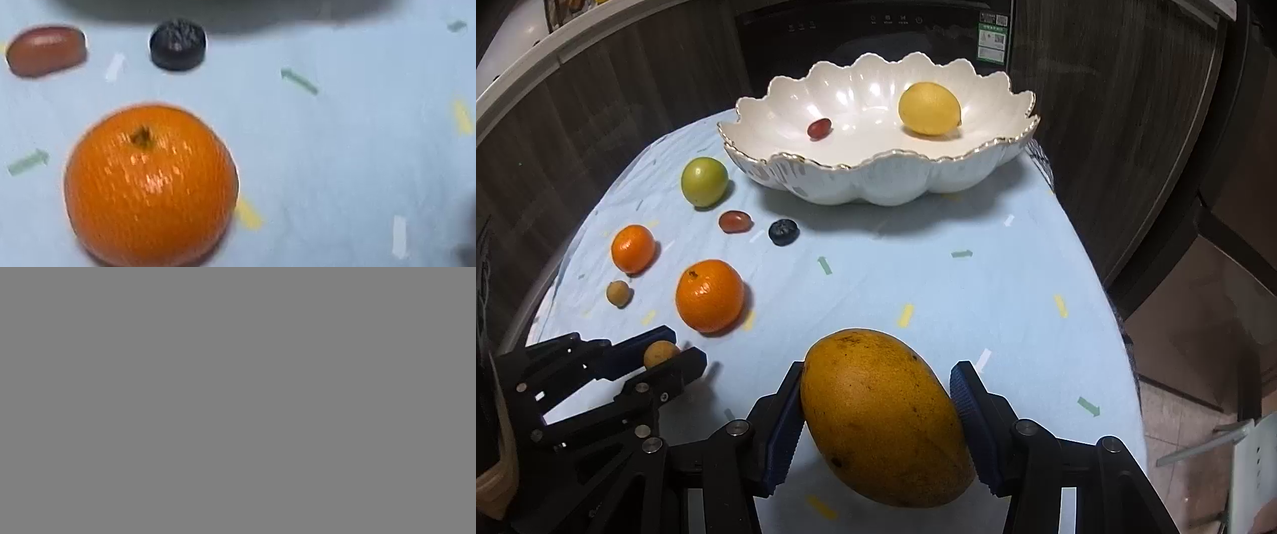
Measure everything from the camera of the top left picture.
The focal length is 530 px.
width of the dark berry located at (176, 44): 21 millimeters
